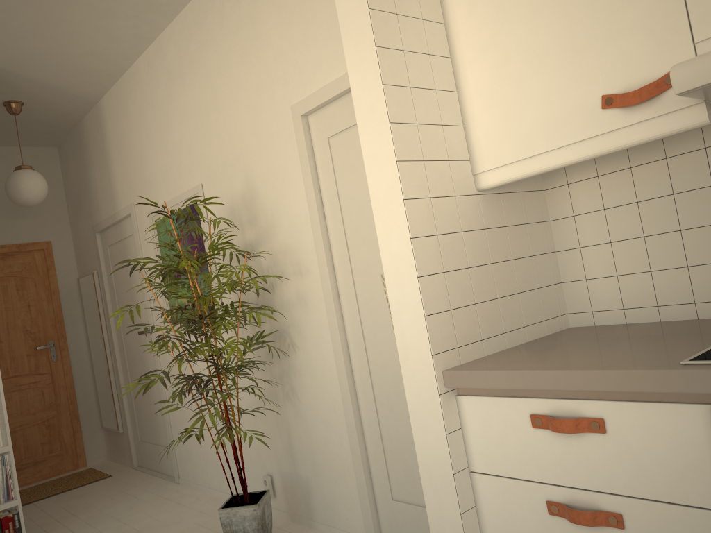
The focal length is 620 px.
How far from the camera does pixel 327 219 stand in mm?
2780

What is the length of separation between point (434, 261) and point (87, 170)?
4370 millimetres

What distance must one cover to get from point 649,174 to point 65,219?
5.26 m

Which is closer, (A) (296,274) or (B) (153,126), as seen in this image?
(A) (296,274)

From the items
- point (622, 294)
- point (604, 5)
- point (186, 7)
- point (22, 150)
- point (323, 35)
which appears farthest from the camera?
point (22, 150)

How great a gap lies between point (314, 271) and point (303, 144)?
58 cm

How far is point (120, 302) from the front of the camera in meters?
4.97

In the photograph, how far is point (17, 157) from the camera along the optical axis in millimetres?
5445

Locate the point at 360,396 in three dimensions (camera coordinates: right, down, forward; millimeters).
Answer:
(23, 600, 2742)

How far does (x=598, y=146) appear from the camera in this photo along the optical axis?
1402 millimetres

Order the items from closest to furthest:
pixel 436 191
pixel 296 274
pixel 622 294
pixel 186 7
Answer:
pixel 436 191, pixel 622 294, pixel 296 274, pixel 186 7

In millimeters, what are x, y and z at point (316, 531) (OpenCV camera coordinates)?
(-195, 1340, 3062)

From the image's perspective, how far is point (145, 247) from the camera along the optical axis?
171 inches

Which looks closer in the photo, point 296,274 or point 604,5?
point 604,5

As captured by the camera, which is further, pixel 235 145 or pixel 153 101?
pixel 153 101

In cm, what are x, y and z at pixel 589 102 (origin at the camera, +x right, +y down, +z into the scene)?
(53, -36, 141)

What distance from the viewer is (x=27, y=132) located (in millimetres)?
5128

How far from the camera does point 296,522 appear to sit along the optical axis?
10.5ft

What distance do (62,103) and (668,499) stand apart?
4.76 m

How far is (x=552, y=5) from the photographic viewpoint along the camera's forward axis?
4.75 feet

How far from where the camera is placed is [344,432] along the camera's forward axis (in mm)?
2817

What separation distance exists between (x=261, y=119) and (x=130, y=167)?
1761mm

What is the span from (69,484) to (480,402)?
4515 millimetres
